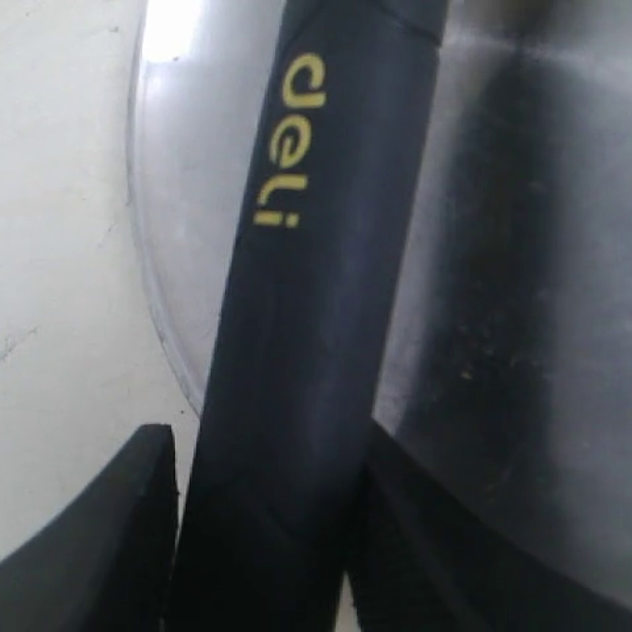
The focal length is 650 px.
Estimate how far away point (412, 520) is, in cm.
8.3
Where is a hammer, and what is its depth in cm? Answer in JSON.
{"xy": [296, 329], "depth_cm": 9.1}
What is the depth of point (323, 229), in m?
0.09
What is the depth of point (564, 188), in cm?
10.8
